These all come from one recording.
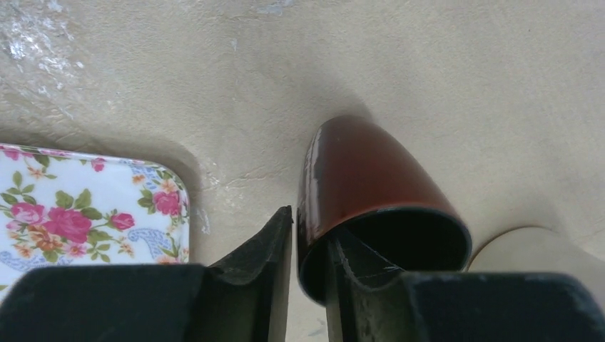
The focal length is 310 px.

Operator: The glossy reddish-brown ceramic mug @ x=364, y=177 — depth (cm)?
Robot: 11.8cm
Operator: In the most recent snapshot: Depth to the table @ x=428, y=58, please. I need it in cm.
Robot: 17.5cm
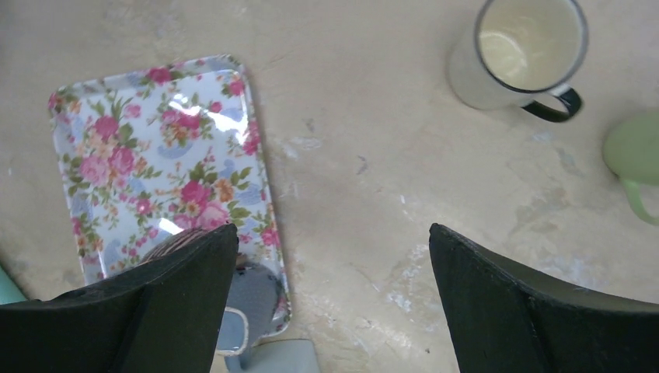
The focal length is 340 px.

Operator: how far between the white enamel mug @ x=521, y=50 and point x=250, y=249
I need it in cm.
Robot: 35.0cm
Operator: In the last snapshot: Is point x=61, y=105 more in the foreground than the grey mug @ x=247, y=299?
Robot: No
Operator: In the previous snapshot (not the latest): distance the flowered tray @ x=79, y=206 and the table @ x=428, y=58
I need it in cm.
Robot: 22.1cm
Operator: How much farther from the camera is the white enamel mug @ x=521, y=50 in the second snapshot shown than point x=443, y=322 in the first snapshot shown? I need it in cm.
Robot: 31.4cm
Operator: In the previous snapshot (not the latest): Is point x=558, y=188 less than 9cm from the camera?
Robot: No
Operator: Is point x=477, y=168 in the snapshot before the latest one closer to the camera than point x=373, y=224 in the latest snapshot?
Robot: Yes
